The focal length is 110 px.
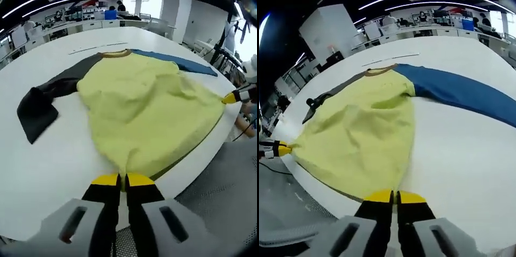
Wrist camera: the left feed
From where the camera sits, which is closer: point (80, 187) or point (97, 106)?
point (80, 187)

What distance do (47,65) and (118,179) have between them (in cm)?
47.6

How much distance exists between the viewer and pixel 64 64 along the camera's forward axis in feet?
1.013

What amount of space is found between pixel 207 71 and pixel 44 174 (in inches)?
26.66

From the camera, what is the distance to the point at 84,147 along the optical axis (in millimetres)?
171

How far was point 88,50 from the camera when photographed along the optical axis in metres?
0.380

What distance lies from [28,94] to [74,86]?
11.3 cm

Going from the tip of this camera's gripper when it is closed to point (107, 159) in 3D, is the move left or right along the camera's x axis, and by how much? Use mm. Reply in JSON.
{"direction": "left", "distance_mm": 21}

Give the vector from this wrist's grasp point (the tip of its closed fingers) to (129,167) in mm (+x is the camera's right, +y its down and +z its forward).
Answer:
(13, 2, 14)

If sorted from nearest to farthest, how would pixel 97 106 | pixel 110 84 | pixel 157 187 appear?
pixel 157 187 < pixel 97 106 < pixel 110 84

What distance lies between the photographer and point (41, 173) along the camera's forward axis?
136mm

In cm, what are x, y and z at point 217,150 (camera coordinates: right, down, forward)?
(19.4, 4.9, 18.7)

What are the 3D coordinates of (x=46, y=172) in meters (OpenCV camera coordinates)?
(-0.133, 0.074, 0.138)

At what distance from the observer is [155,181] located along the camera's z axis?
0.153 metres

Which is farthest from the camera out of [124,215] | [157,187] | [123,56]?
[123,56]

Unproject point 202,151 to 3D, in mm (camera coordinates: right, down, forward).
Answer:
(146, 45, 184)

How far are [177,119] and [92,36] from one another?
726mm

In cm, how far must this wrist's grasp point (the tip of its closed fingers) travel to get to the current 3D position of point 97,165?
4.9

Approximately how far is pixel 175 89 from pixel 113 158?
0.206 metres

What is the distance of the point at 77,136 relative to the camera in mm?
178

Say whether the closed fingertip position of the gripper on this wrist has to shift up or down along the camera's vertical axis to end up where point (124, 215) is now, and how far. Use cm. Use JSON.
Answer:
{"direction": "down", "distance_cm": 7.4}

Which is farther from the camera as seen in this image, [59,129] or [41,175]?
[59,129]

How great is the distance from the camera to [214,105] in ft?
0.809

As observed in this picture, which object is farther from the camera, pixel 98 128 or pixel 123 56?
pixel 123 56

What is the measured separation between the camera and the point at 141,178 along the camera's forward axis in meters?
0.101

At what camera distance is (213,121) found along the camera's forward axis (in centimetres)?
21.8

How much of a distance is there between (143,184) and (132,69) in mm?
292
